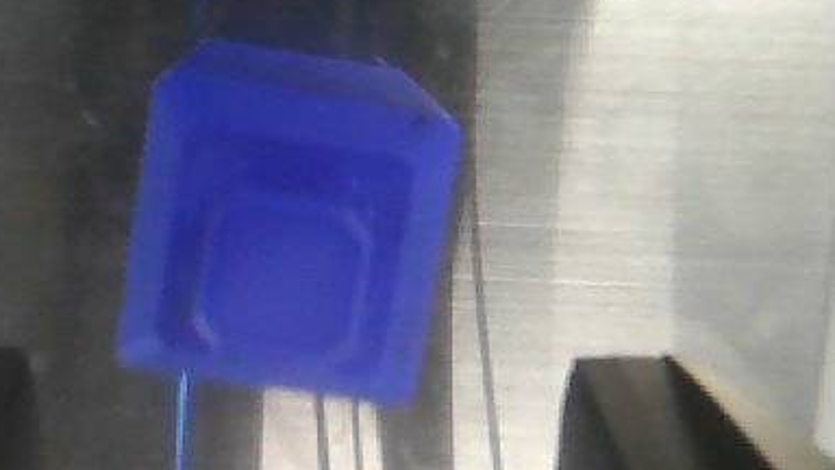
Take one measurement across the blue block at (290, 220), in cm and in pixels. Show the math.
Real size ≈ 4.5 cm
Edge pixels: (137, 198), (445, 243)
Size in pixels = √((445 − 137)² + (243 − 198)²) = 311 px
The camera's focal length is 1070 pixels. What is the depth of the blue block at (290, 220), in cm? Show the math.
Distance from the camera = focal length × real size ÷ size in pixels = 1070 × 4.5 ÷ 311 = 15.5 cm
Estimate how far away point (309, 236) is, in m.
0.151
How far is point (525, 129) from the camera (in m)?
0.226
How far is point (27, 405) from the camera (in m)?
0.108
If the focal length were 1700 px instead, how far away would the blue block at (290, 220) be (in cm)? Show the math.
Distance from the camera = focal length × real size ÷ size in pixels = 1700 × 4.5 ÷ 311 = 24.6 cm
